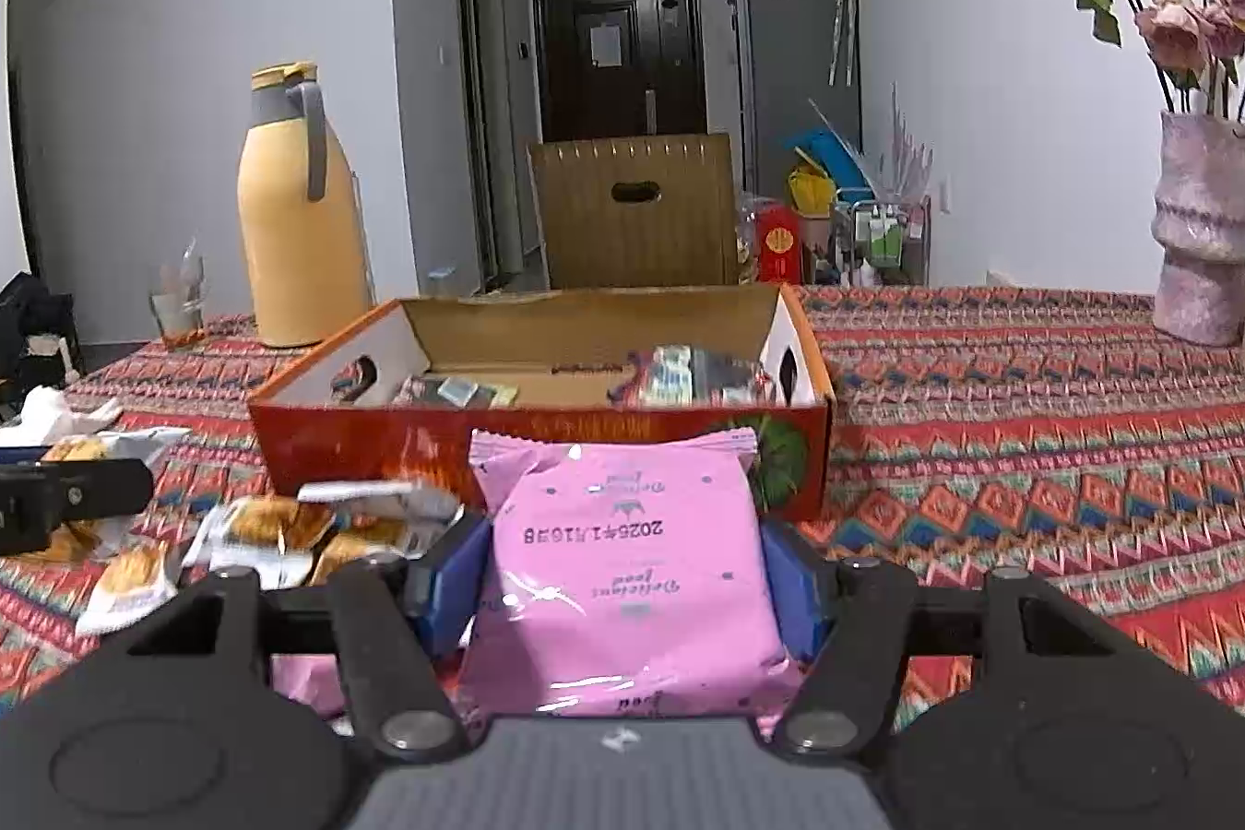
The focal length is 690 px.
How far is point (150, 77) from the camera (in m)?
2.65
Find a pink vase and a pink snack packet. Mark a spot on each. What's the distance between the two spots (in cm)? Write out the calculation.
Pink vase: at (1191, 223), depth ≈ 50.0 cm
Pink snack packet: at (622, 598), depth ≈ 11.4 cm
Gap in the image plane ≈ 59.7 cm
Depth gap = 50.0 − 11.4 = 38.6 cm
Distance = √(gap in the image plane² + depth gap²) = √(59.7² + 38.6²) = 71.1 cm
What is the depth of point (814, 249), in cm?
224.8
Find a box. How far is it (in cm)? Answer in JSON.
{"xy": [494, 339], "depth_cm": 56.5}
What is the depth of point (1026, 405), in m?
0.44
